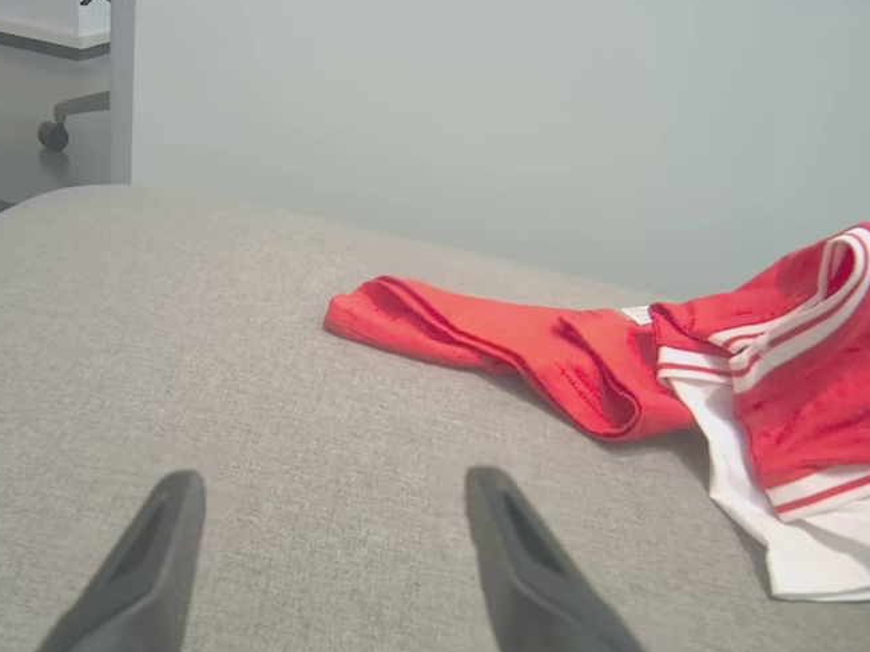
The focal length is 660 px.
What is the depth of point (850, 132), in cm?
65.7
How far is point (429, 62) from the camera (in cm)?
68.6
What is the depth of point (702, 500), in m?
0.29
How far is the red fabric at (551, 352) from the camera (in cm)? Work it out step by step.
Actual size ≈ 16.6 cm
Opposite edges: (372, 281), (680, 403)
Size in pixels = sqrt((680 - 372)^2 + (403 - 281)^2) = 331 px
Depth = focal length * actual size / size in pixels = 660 * 16.6 / 331 = 33.1 cm
